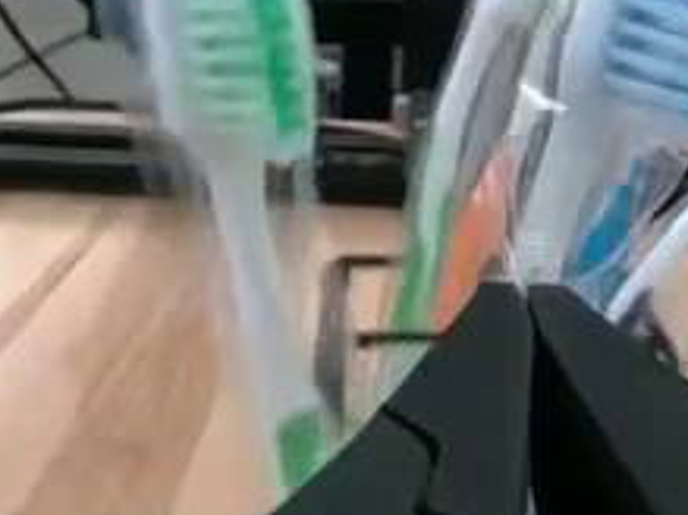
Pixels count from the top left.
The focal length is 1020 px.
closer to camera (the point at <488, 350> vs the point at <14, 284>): the point at <488, 350>
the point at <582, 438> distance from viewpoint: 7.8 cm
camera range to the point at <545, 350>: 8.9 cm
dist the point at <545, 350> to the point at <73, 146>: 57.4 cm
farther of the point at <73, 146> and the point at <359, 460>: the point at <73, 146>
